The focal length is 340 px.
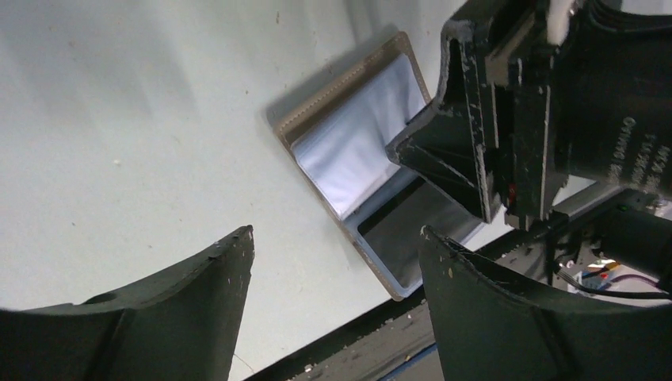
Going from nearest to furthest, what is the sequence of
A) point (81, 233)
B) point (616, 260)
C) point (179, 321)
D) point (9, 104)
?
1. point (179, 321)
2. point (9, 104)
3. point (81, 233)
4. point (616, 260)

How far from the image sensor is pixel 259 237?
21.4 cm

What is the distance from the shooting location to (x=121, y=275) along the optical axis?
18.4 centimetres

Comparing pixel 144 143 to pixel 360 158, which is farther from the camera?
pixel 360 158

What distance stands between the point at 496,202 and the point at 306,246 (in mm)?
123

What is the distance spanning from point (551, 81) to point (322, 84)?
12.9 cm

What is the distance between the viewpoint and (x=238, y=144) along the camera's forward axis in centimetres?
19.0

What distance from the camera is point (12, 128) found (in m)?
0.146

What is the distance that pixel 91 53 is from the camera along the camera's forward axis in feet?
0.491

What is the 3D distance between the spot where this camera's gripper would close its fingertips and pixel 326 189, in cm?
6.1

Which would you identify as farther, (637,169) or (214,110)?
(214,110)

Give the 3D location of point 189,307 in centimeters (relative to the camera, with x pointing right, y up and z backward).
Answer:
(-3.8, -2.9, -8.5)

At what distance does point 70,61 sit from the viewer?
147mm

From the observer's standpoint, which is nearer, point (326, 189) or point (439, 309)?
point (439, 309)

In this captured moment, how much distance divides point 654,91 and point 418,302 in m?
0.238

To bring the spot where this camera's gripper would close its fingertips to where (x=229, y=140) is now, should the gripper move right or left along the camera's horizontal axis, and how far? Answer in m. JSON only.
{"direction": "left", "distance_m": 0.059}

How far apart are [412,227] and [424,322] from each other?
12.2 cm

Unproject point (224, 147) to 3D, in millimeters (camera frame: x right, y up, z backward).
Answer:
(-63, 24, -188)

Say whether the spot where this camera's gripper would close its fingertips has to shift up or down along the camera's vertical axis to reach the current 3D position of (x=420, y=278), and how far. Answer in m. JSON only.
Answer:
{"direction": "down", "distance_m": 0.040}

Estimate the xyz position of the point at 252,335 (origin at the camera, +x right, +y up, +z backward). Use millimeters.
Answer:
(-59, -99, -233)

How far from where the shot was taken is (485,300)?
0.267 feet

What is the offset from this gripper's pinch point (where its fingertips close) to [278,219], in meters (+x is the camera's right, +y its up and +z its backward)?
(-0.036, 0.001, -0.066)

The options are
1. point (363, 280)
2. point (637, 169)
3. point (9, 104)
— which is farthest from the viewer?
point (363, 280)

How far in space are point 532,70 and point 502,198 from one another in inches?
3.02

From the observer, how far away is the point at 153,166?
174 millimetres

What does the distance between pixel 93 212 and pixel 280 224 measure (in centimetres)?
9.9

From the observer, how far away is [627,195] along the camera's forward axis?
392mm
